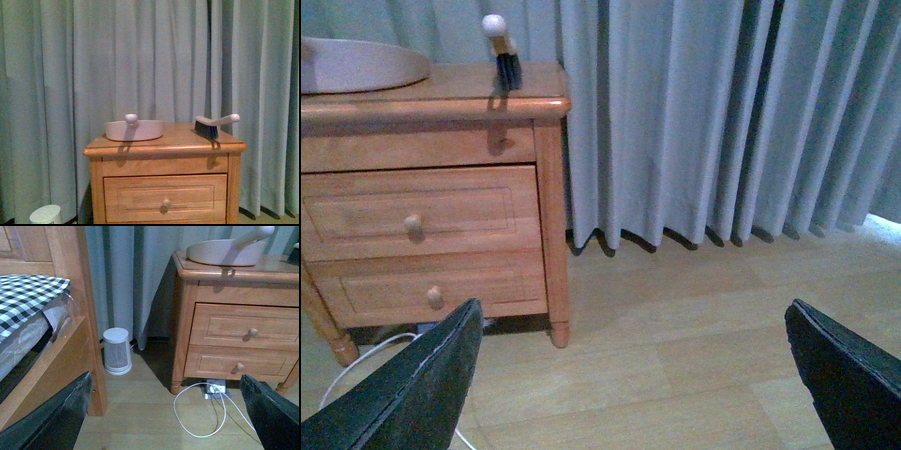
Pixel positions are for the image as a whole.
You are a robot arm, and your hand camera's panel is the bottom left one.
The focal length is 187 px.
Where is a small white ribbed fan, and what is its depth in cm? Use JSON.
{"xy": [116, 351], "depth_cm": 81.2}
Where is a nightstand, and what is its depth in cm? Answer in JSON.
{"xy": [233, 333], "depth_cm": 59.0}
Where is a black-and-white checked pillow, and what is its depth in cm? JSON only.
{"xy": [28, 296], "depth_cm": 31.7}
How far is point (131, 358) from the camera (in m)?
0.973
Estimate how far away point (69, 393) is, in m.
0.080
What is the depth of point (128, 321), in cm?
92.0
